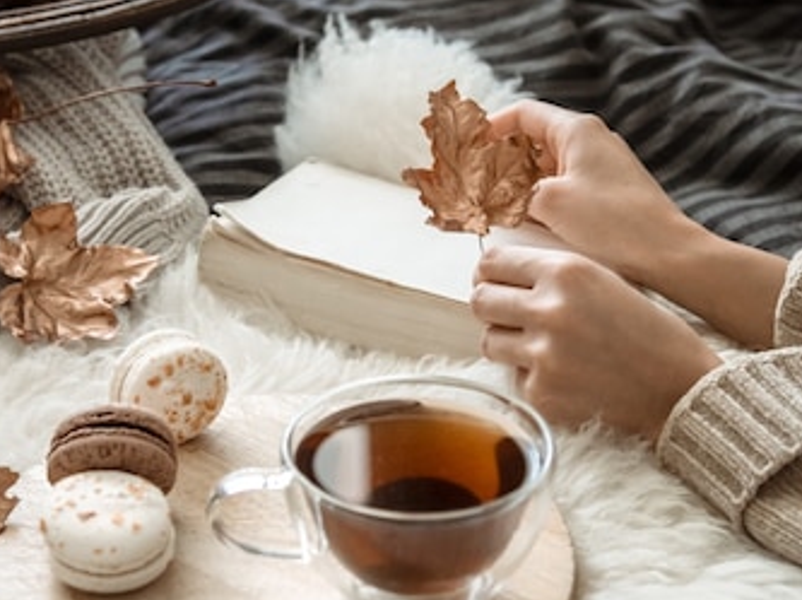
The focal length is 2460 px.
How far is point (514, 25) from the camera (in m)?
1.344
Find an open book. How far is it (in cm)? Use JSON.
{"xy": [350, 261], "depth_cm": 109.2}
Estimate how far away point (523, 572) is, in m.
0.920
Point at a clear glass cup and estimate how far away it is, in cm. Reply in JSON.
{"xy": [403, 495], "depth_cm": 89.4}
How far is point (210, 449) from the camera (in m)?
0.984
